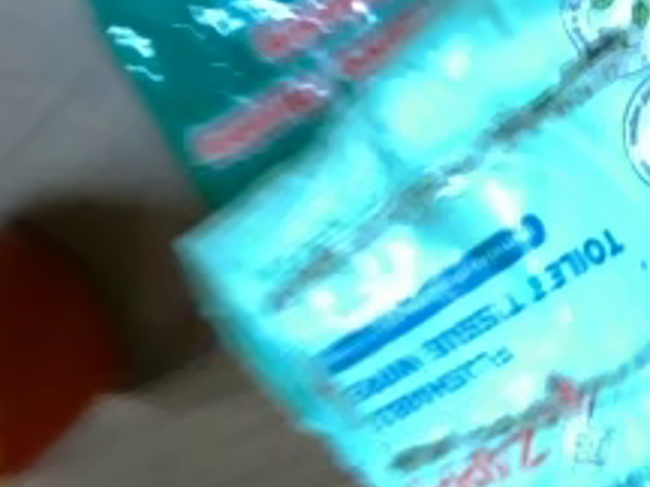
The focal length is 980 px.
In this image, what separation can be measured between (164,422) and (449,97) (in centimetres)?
16.4

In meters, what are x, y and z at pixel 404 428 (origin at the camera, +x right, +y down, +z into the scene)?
(0.013, 0.031, 0.161)

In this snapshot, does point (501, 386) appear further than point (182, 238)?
No

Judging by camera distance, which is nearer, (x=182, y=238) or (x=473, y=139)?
(x=473, y=139)

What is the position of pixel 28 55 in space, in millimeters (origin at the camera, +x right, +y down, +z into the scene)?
(-66, -42, 226)

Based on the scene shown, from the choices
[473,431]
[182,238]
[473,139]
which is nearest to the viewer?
[473,139]

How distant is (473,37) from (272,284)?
0.055 metres

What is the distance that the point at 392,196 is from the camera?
0.142m

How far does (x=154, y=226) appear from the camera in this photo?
9.06 inches

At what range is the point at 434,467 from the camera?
16.3 centimetres

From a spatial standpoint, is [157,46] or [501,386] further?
[157,46]

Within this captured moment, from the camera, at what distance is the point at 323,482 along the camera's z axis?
24.2 centimetres

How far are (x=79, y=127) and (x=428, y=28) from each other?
117 mm

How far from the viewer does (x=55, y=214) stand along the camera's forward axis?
9.81 inches

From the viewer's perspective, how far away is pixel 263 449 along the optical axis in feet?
0.814

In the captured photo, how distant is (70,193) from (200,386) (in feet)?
0.188

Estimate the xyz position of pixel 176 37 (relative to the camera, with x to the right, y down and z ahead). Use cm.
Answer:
(-2.5, -3.4, 16.8)

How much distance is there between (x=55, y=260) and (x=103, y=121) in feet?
0.147

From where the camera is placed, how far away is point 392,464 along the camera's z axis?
16.8 centimetres

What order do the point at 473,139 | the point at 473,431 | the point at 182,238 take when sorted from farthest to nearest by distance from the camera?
the point at 182,238 > the point at 473,431 > the point at 473,139

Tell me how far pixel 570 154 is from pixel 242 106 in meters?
0.062

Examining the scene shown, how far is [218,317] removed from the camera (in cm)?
23.2

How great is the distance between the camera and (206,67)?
6.58 inches
